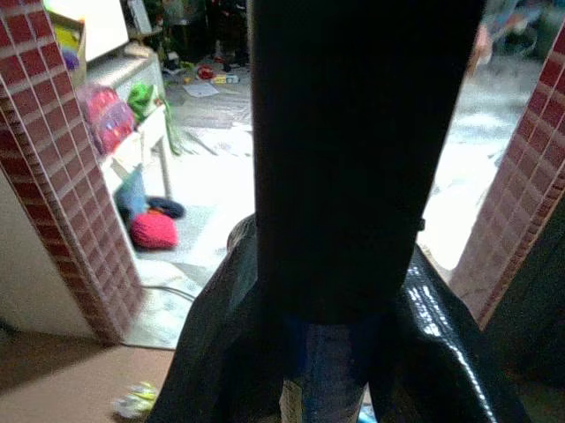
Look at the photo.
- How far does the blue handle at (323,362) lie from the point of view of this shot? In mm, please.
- The camera is 65 millimeters from the blue handle at (323,362).
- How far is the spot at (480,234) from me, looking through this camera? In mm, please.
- 812 millimeters, roughly.
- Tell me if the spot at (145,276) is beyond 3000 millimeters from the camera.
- Nope
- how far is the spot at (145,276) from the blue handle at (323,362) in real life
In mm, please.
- I get 1175 millimeters.
